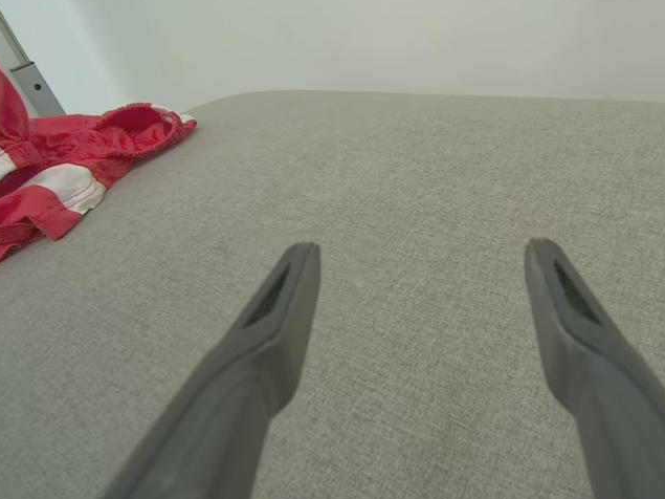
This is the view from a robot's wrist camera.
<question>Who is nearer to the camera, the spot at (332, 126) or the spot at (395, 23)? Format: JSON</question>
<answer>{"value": "spot at (332, 126)"}</answer>
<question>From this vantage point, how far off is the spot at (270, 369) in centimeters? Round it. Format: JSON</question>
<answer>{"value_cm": 9}</answer>
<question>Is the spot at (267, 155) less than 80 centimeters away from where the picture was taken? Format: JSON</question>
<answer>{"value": true}</answer>
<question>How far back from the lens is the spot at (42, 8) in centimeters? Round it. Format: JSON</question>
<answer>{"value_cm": 109}</answer>
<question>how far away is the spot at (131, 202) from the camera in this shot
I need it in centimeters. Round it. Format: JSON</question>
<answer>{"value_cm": 41}</answer>
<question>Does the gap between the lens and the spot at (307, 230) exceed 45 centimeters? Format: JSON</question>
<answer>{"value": false}</answer>
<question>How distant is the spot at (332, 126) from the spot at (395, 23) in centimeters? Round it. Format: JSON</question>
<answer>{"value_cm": 29}</answer>
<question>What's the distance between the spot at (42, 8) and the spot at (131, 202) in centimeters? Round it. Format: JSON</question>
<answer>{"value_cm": 90}</answer>
